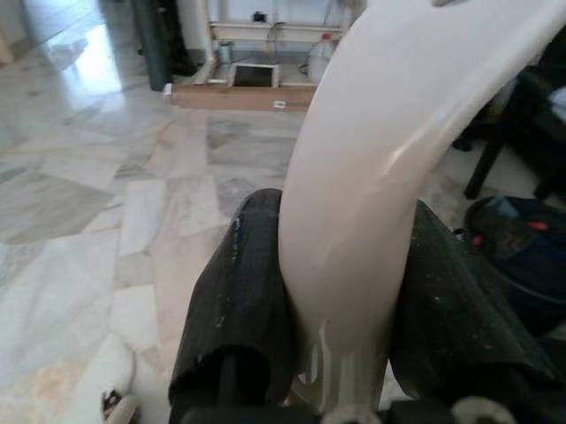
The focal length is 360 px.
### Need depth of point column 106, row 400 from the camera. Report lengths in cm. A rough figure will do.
roughly 74 cm

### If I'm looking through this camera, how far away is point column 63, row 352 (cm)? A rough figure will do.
roughly 83 cm

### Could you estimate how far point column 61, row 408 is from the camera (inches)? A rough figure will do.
roughly 29 in

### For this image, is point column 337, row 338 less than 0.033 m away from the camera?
no

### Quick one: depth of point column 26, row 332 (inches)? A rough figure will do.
roughly 34 in

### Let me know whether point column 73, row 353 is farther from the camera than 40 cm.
yes

